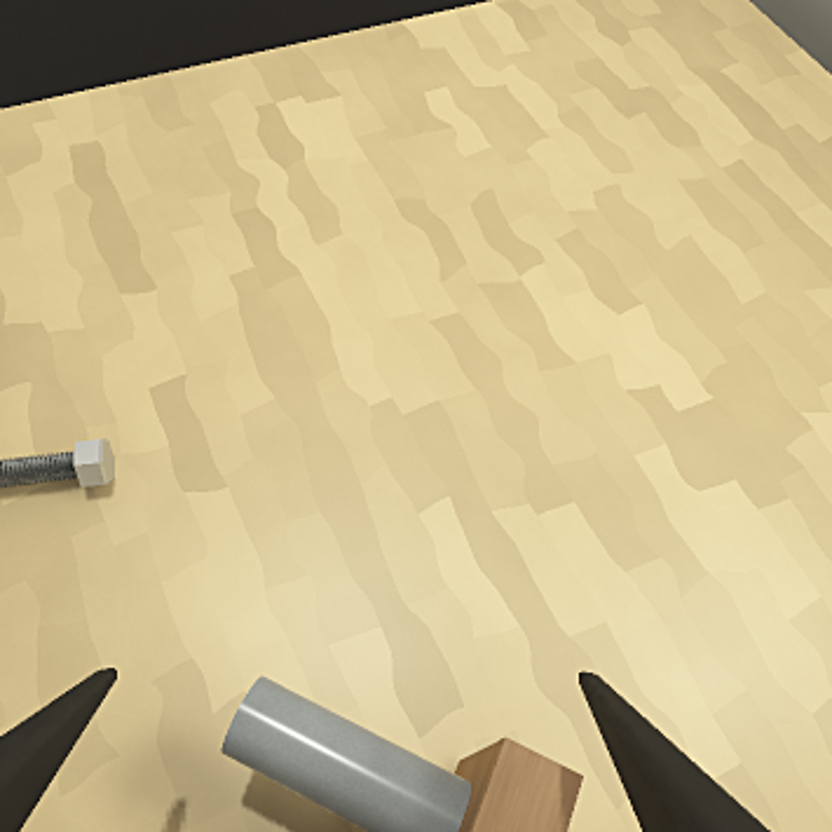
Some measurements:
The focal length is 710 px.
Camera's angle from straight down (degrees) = 30
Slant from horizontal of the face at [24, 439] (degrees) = 0
